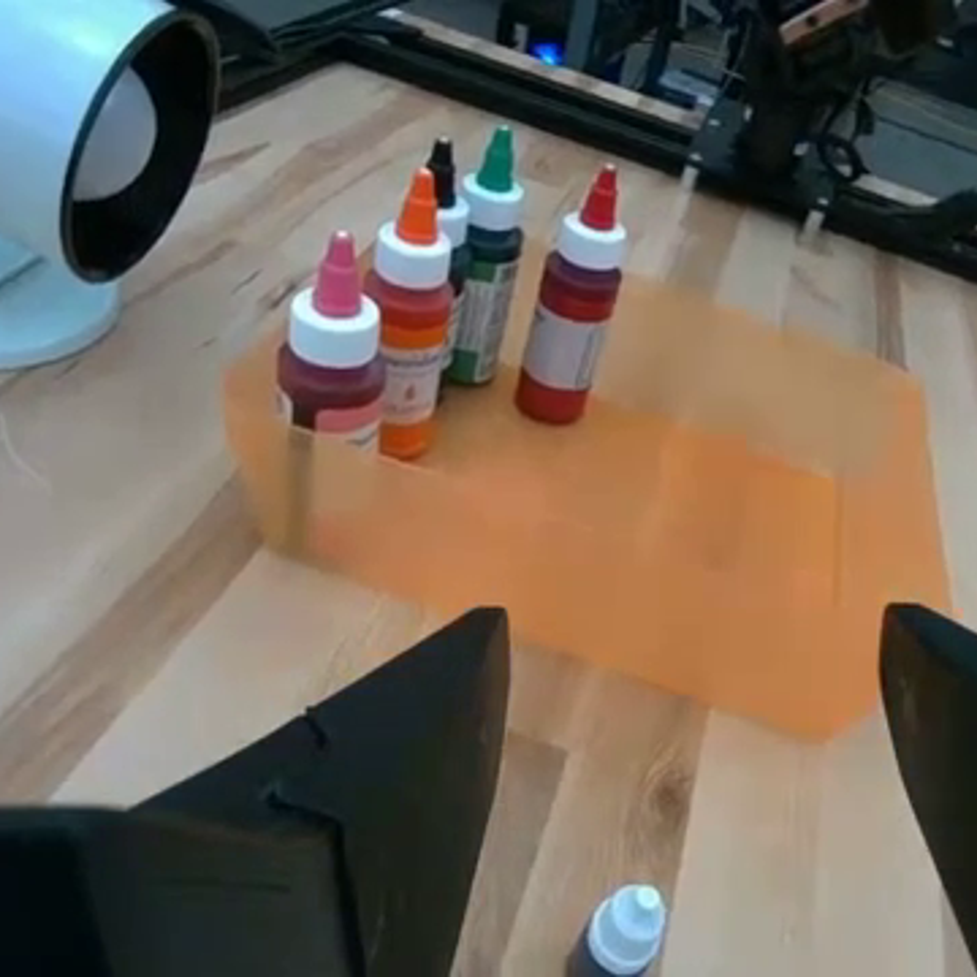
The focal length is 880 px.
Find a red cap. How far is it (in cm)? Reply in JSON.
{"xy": [335, 280], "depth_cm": 26.5}
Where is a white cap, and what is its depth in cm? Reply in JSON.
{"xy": [625, 934], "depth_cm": 21.3}
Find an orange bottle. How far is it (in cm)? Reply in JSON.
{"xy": [408, 286], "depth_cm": 32.0}
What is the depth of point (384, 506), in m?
0.289
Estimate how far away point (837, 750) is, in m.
0.322
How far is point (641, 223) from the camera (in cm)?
63.7
